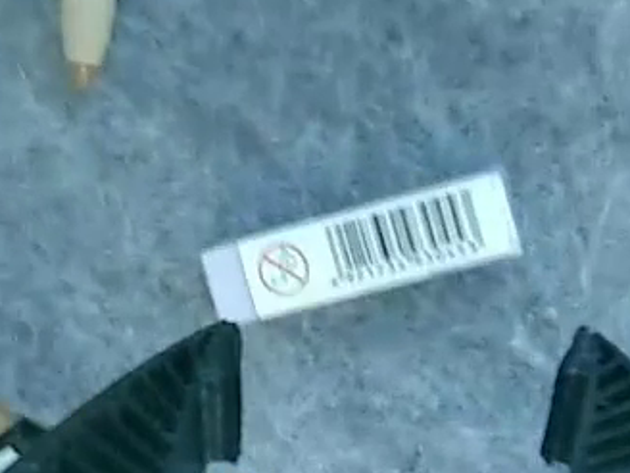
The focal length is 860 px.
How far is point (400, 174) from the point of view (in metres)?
0.172

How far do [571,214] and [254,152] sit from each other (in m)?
0.064

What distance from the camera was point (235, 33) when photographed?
0.177 m

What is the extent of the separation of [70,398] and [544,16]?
0.132m

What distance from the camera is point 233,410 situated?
0.123m

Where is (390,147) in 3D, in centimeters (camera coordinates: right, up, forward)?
(1.5, 1.8, 17.2)

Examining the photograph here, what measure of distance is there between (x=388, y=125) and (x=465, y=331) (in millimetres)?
44

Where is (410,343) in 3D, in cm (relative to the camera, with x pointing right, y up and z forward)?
(1.9, -2.2, 17.7)

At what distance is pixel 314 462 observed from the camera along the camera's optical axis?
7.36 inches

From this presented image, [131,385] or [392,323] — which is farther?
[392,323]

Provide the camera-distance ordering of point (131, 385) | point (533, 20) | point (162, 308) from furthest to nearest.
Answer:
1. point (162, 308)
2. point (533, 20)
3. point (131, 385)

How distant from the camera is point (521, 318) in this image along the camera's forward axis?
0.171 metres

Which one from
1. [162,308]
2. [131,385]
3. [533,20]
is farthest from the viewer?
[162,308]

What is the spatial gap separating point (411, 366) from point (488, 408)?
0.056 ft

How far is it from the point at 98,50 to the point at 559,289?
0.345 ft

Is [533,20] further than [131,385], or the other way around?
[533,20]

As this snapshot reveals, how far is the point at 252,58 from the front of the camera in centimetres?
17.7

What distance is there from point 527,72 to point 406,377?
6.6 cm

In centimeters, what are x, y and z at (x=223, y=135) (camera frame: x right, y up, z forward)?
(-1.9, 2.1, 18.1)

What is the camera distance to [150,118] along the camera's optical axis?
0.185 m

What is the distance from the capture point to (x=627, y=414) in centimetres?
10.6

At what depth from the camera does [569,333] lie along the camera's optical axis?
0.169 metres
